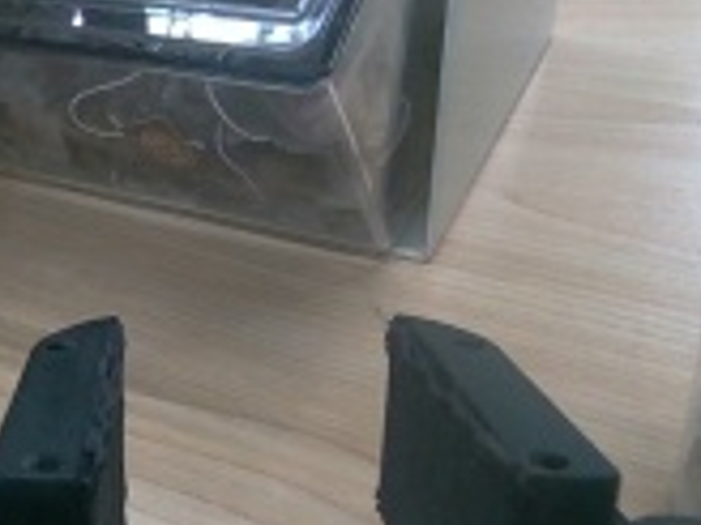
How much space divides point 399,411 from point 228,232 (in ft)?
0.559

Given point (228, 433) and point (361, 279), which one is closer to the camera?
point (228, 433)

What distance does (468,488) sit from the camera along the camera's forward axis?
0.083 metres

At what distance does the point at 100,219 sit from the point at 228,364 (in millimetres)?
75

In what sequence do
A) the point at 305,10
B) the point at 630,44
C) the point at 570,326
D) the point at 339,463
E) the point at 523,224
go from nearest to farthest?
1. the point at 305,10
2. the point at 339,463
3. the point at 570,326
4. the point at 523,224
5. the point at 630,44

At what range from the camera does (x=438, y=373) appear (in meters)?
0.094

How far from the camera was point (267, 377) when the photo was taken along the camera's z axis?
0.221 m

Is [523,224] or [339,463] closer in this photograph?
[339,463]

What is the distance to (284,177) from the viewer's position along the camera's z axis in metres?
0.221

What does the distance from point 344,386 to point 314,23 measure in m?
0.084

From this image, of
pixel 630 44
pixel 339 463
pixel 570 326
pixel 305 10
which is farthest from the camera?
pixel 630 44

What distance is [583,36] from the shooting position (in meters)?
0.334

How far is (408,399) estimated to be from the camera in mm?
98

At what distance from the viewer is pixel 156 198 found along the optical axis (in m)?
0.263

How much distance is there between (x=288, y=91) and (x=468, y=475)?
0.353 feet

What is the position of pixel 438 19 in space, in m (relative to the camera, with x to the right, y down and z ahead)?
(0.018, -0.054, 0.218)

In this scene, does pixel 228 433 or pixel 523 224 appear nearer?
pixel 228 433

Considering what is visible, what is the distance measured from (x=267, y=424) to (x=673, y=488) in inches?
3.27

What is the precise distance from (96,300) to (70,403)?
0.554 ft

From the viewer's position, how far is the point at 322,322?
0.235 metres

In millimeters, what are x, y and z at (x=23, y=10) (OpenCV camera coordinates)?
(-72, -56, 199)

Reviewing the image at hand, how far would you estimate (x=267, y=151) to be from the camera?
8.37 inches

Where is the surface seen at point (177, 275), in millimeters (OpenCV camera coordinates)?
(-48, 4, 250)
